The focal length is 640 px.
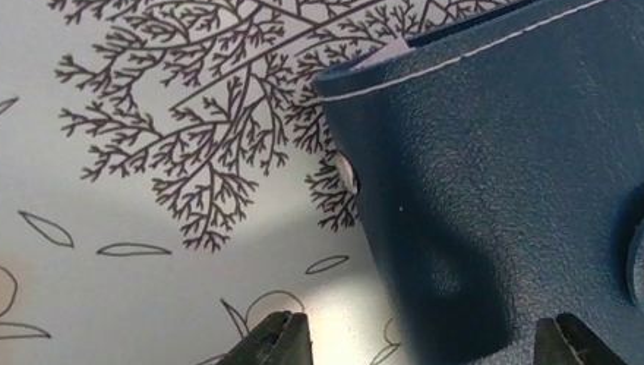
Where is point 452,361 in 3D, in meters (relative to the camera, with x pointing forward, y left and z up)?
(0.101, -0.021, -0.028)

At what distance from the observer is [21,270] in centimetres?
9.5

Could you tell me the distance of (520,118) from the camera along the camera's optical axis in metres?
0.095

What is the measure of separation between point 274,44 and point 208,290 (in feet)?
0.131

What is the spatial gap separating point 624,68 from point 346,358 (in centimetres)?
7.0

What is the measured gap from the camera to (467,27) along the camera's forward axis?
9.5 cm

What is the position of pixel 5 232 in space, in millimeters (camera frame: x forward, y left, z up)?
(94, 42, -6)

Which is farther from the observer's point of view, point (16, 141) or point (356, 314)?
point (356, 314)

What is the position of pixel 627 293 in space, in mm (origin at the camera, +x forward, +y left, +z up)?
(109, -55, -20)

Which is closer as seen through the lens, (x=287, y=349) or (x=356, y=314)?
(x=287, y=349)

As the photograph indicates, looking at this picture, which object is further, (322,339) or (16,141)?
(322,339)

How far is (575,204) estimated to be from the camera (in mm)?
101

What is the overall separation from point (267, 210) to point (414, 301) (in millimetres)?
28

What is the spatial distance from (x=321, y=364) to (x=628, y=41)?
0.076 m

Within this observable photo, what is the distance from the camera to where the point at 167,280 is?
4.02 inches

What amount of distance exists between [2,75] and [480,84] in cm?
6.6

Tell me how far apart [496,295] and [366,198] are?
2.6 centimetres

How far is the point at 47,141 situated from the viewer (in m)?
0.093

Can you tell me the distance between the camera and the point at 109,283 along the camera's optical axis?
0.099 m

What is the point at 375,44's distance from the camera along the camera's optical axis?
0.107 m

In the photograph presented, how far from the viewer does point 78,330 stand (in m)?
0.099
